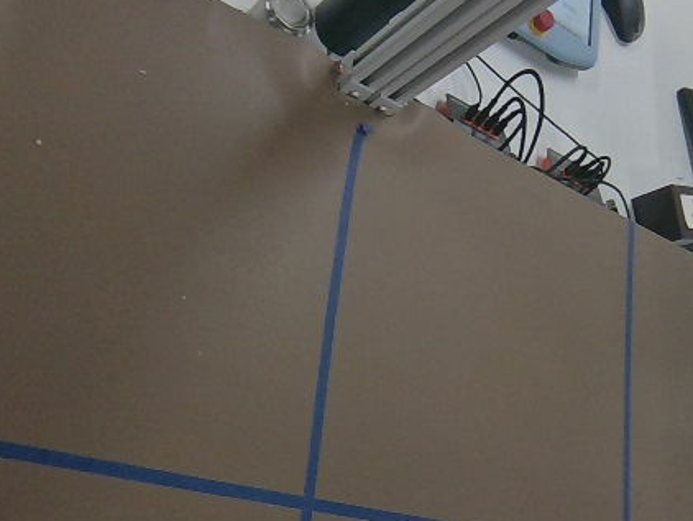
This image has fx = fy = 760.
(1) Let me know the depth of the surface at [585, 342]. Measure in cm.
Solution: I'd estimate 83.2 cm.
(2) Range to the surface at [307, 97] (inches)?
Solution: Close to 27.7 in.
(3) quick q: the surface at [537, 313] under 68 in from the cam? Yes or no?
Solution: yes
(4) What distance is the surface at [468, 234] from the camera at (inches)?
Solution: The camera is 30.4 in from the surface at [468, 234].
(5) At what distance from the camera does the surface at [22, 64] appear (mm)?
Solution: I'd estimate 570 mm.
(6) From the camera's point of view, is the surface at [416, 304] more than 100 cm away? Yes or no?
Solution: no
